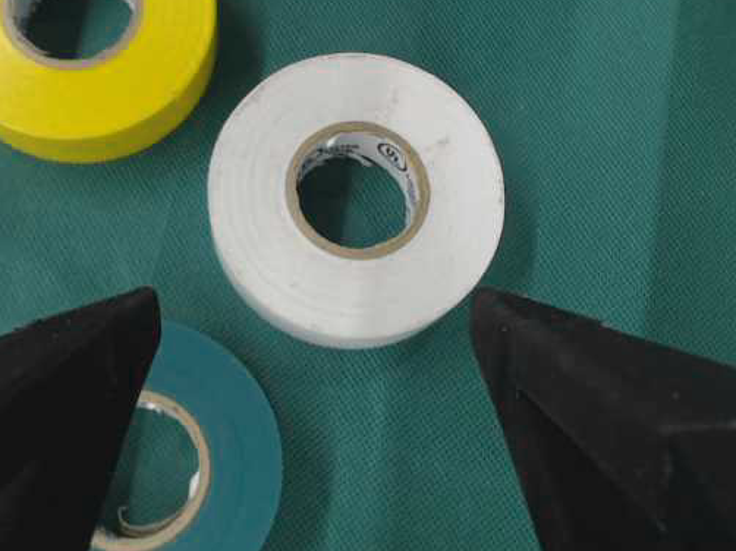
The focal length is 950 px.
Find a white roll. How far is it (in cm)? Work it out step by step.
Location: (367, 107)
Opposite edges: (208, 201), (503, 201)
Span in pixels = 503 - 208 = 295 px
Physical span ≈ 7.4 cm
Depth = focal length · physical span / span in pixels = 950 · 7.4 / 295 = 23.8 cm
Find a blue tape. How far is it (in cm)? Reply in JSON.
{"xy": [194, 371], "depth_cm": 22.6}
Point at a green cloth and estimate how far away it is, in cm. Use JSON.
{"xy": [604, 37], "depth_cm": 27.5}
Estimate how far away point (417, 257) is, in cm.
23.6
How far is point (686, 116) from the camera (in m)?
0.271
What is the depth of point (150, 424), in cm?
23.7
